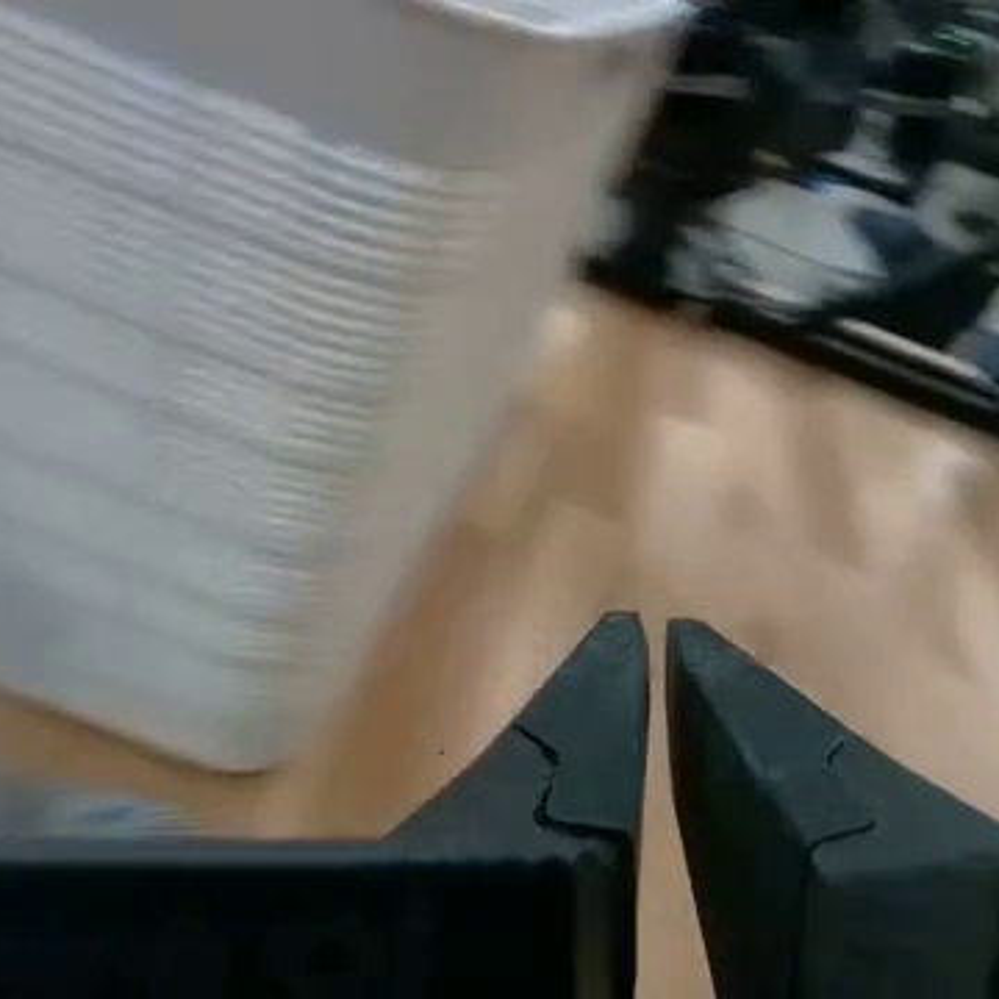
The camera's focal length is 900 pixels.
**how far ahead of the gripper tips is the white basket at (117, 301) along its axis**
The white basket at (117, 301): 8.9cm.

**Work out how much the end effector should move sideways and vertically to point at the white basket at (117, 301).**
10.6cm to the left and 3.3cm up in the gripper's own frame.

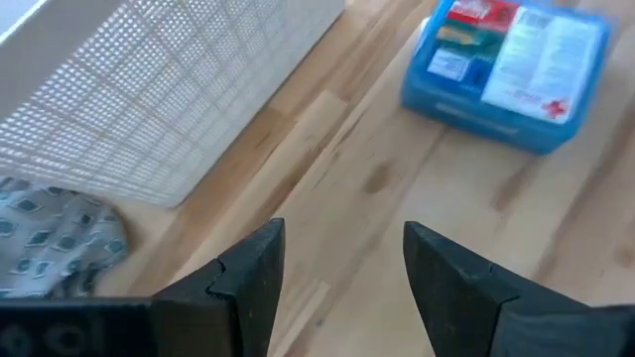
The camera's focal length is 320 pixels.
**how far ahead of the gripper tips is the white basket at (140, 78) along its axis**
The white basket at (140, 78): 12.4cm.

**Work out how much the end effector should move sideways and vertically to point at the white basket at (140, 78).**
12.9cm to the left and 4.7cm up in the gripper's own frame.

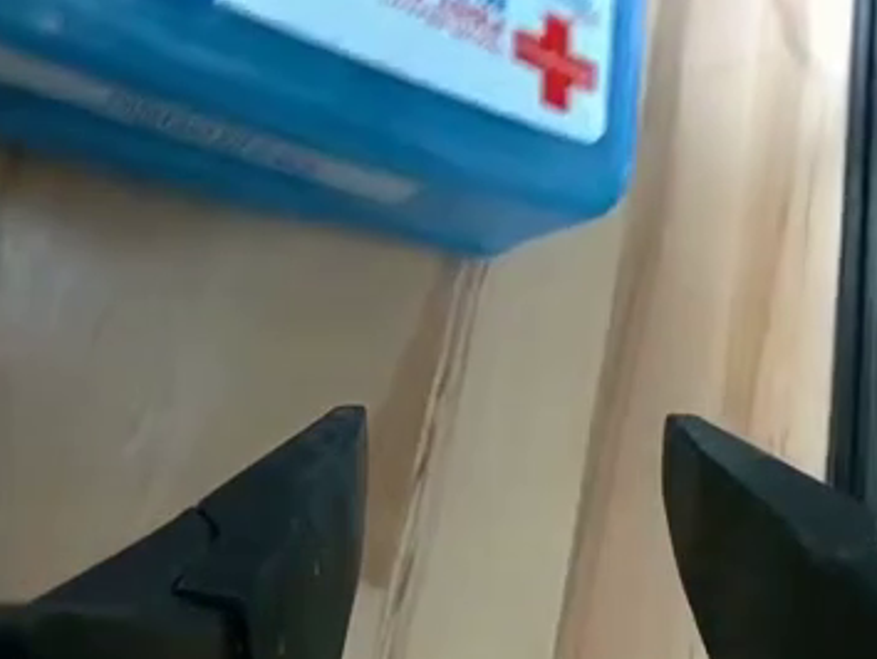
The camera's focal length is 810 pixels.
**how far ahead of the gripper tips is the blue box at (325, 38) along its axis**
The blue box at (325, 38): 2.3cm.

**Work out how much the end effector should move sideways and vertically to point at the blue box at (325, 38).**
2.8cm to the left and 5.3cm up in the gripper's own frame.

